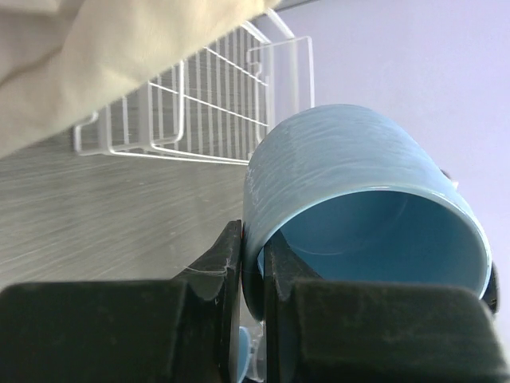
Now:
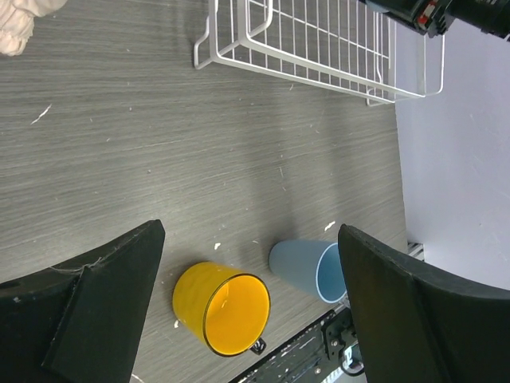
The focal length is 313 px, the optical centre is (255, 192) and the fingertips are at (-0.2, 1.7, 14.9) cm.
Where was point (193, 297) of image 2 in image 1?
out of view
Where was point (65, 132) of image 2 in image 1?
out of view
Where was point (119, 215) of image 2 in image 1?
out of view
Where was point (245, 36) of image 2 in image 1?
[149, 144]
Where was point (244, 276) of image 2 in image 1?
out of view
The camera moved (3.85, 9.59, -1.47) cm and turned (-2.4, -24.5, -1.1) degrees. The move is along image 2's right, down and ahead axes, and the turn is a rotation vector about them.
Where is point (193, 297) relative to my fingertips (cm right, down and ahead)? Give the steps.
Same point in image 1: out of view, so can't triangulate
Estimated depth ≈ 33.1 cm
Right of the camera = (x - centre x) · depth / focal length = (193 - 255) · 33.1 / 313 = -6.6 cm
Down from the camera = (y - centre y) · depth / focal length = (297 - 192) · 33.1 / 313 = 11.1 cm
Offset = (right, down, depth) - fingertips = (-6.6, 11.1, 33.1) - (-0.2, 1.7, 14.9) = (-6.4, 9.4, 18.2) cm
Is that point where the fingertips would close? no
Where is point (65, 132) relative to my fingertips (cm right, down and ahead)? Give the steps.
Same point in image 1: out of view, so can't triangulate
Estimated depth ≈ 30.2 cm
Right of the camera ≈ -18.5 cm
Down from the camera ≈ -5.9 cm
Offset = (right, down, depth) - fingertips = (-18.5, -5.9, 30.2) - (-0.2, 1.7, 14.9) = (-18.3, -7.6, 15.3) cm
Is that point where the fingertips would close? no
